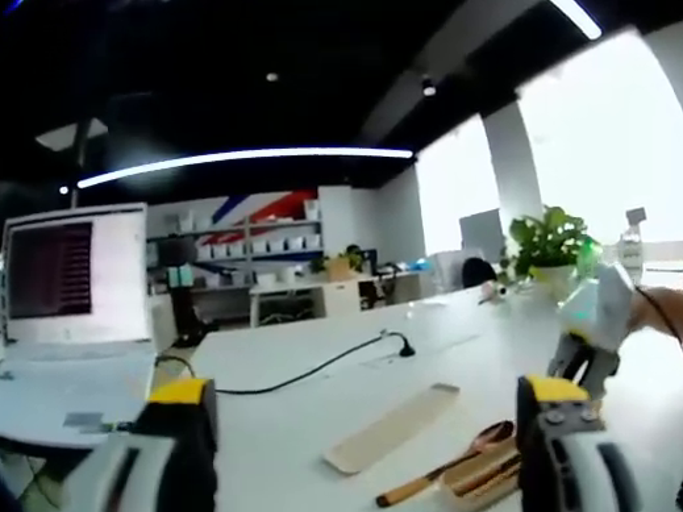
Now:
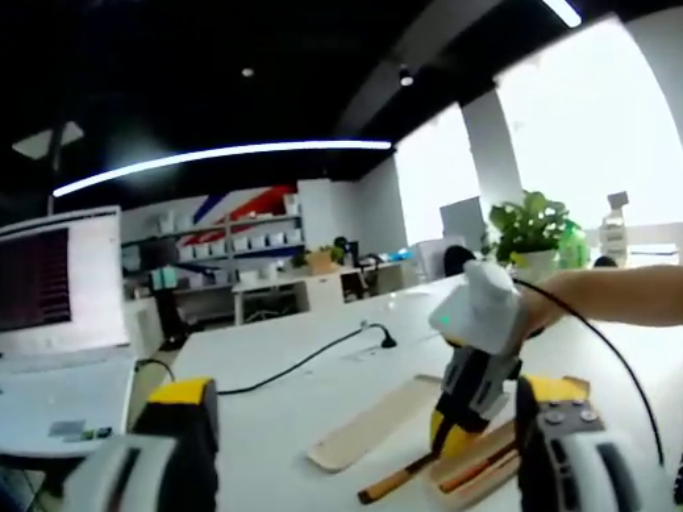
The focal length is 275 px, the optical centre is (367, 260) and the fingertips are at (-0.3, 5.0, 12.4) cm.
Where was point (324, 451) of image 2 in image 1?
[341, 455]
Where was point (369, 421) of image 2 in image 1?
[385, 427]
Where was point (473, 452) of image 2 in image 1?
[486, 458]
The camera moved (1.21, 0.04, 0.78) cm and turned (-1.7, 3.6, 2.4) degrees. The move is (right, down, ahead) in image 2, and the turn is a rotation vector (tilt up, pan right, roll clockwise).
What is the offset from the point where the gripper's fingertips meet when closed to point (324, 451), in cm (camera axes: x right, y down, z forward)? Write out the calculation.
Match in image 1: (341, 455)
Lens distortion: too large to triangulate
Estimated depth ≈ 26.3 cm
Right of the camera ≈ -5.0 cm
Down from the camera ≈ 22.4 cm
From the fingertips = (right, down, depth) - fingertips = (-5.0, 22.4, 26.3) - (-0.3, 5.0, 12.4) = (-4.7, 17.4, 13.9) cm
If I closed now, would that point be between the fingertips? no
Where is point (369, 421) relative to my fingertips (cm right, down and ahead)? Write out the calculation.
Match in image 1: (385, 427)
Lens distortion: too large to triangulate
Estimated depth ≈ 32.3 cm
Right of the camera ≈ 0.3 cm
Down from the camera ≈ 21.6 cm
From the fingertips = (right, down, depth) - fingertips = (0.3, 21.6, 32.3) - (-0.3, 5.0, 12.4) = (0.6, 16.6, 19.9) cm
If I closed now, would that point be between the fingertips? no
